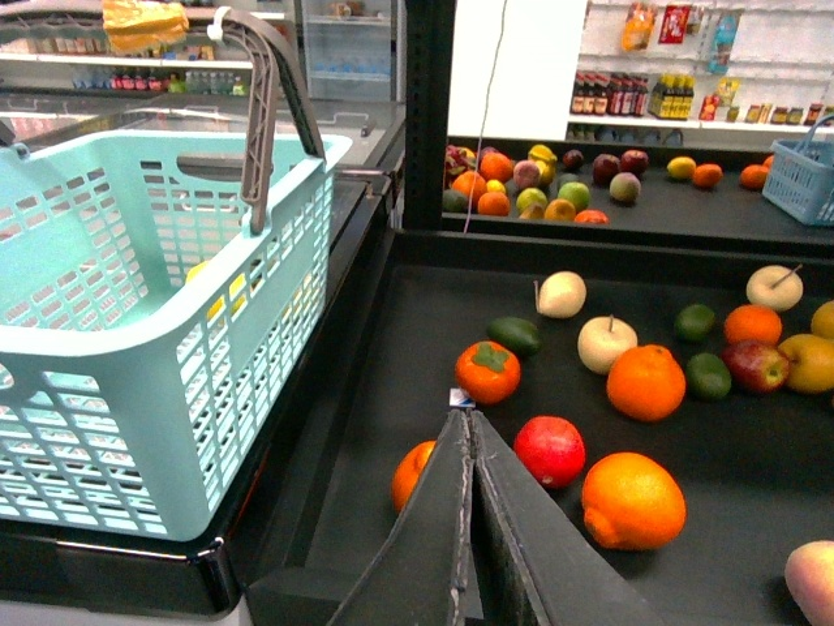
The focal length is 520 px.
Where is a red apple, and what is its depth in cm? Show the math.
Location: (760, 365)
Endpoints: (755, 341), (755, 393)
Size in the image = 393 - 341 = 52 px
Physical size ~ 7.4 cm
Distance = focal length * physical size / size in the image = 520 * 7.4 / 52 = 74.0 cm
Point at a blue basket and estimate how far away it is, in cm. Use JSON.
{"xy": [800, 179], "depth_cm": 134.9}
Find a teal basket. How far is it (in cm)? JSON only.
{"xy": [143, 377], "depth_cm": 23.8}
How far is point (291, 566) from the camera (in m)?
0.453
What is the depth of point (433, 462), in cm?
8.2
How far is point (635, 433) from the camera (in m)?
0.663
